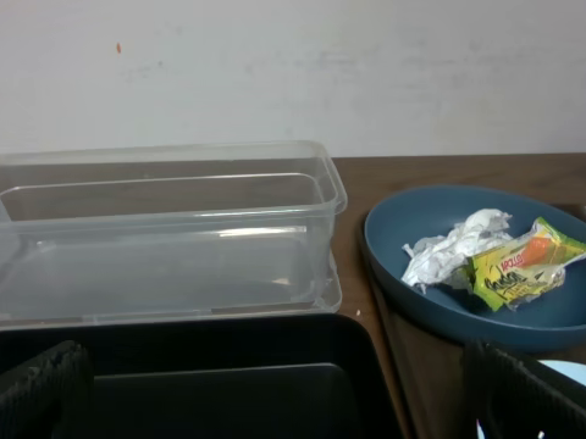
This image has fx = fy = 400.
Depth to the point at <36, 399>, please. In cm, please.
I'd say 7.6 centimetres.

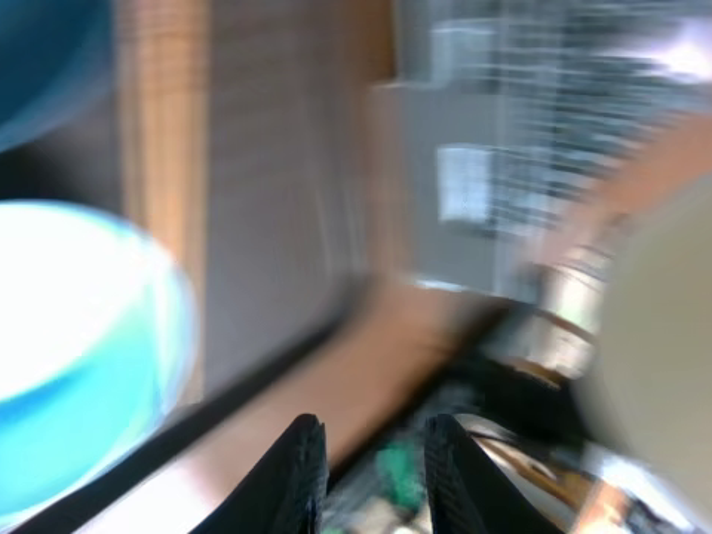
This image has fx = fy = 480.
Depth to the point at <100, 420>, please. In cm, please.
I'd say 20.9 centimetres.

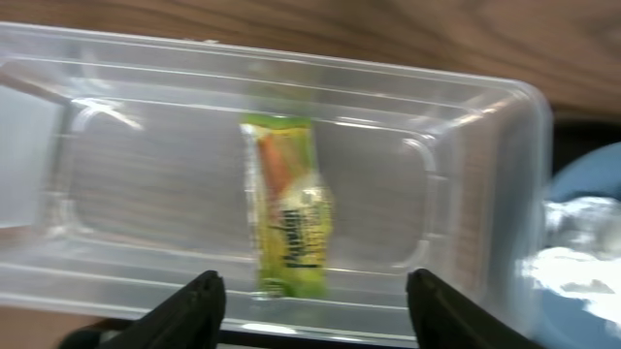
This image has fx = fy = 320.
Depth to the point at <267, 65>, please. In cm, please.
I'd say 25.7 centimetres.

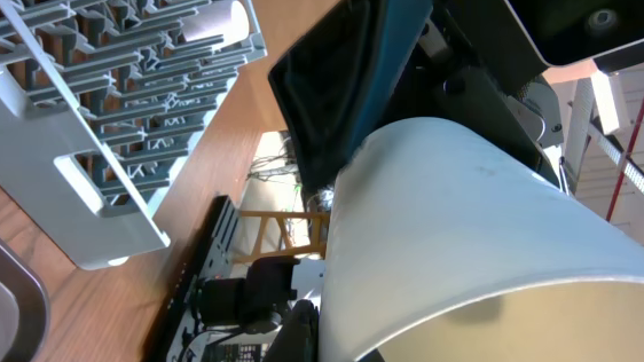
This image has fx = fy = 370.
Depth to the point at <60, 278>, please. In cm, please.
I'd say 33.0 centimetres.

